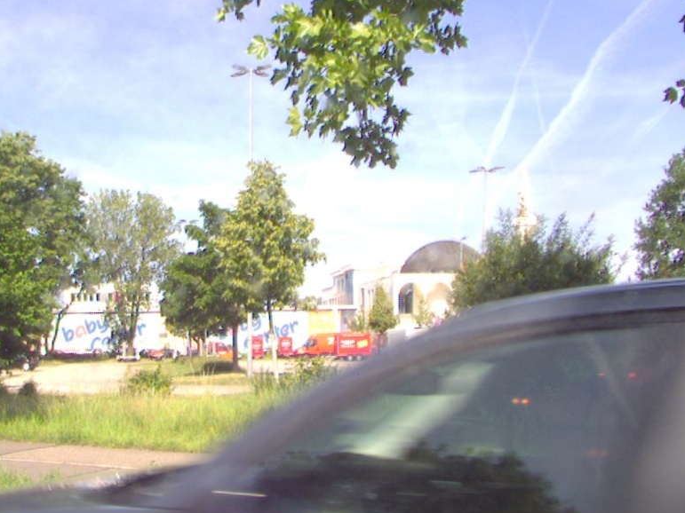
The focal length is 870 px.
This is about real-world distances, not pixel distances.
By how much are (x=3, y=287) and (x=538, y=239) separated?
36.5 feet

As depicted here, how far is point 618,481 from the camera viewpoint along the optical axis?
3.04 metres

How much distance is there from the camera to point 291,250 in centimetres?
2322

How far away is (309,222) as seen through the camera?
24269 mm

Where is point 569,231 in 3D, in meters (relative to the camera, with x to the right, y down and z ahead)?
(3.39, -0.33, 14.37)

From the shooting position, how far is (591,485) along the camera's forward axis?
122 inches

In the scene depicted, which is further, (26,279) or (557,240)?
(26,279)

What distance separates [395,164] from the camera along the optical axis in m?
7.35

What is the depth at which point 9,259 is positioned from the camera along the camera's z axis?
18859mm

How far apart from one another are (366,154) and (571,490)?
175 inches

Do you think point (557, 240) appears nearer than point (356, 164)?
No

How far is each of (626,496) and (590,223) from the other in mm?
11367

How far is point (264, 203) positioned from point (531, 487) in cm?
2071

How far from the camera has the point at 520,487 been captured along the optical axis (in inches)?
125

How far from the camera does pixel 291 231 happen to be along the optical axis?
74.8 ft

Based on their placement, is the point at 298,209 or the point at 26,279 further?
the point at 298,209

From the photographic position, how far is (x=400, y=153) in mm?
7113

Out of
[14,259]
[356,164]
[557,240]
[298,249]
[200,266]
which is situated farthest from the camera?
[200,266]

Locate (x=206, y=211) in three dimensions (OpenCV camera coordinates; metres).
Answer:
(-6.27, -2.00, 39.83)

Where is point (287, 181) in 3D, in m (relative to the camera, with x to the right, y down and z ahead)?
(-1.58, -1.94, 24.23)

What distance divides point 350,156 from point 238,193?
17.4 m

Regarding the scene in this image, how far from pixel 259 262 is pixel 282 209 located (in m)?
1.63

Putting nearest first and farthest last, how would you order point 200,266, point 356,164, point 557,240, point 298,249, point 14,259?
1. point 356,164
2. point 557,240
3. point 14,259
4. point 298,249
5. point 200,266
